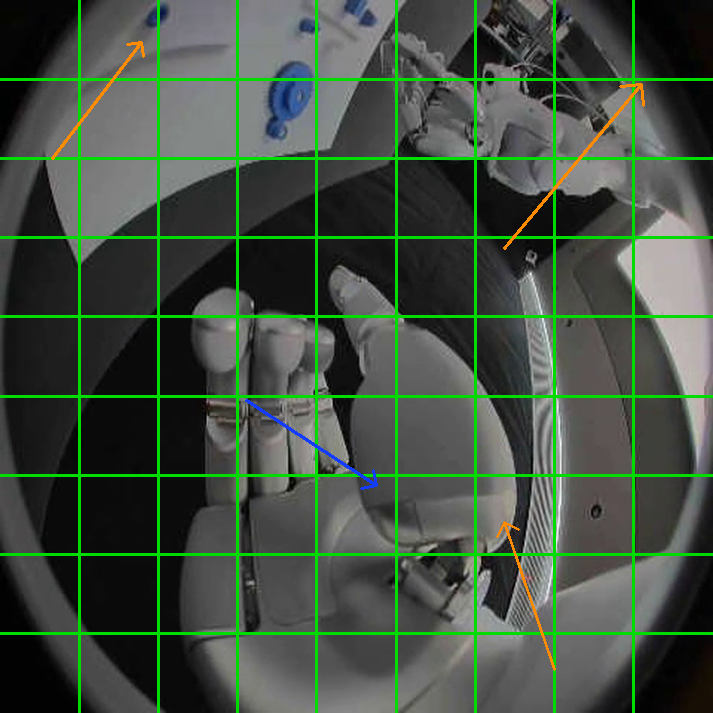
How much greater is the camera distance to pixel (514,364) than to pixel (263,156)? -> 45.9 in
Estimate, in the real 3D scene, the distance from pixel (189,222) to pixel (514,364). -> 78.4 in
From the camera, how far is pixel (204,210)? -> 7.1 in
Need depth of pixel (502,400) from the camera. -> 43.9 in
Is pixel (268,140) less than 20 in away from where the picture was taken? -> Yes
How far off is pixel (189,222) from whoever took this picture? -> 6.7 in
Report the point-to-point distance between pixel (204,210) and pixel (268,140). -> 4.1 in
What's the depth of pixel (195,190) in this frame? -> 5.9 in
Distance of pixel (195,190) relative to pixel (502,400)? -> 62.9 in
